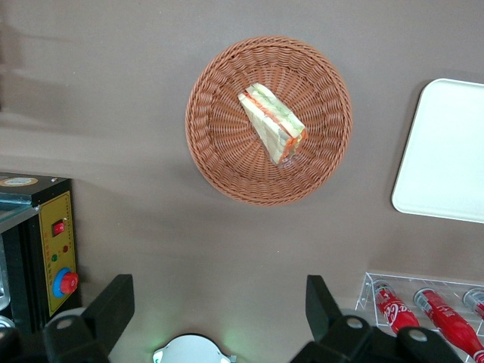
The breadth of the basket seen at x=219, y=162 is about 29.1 cm.
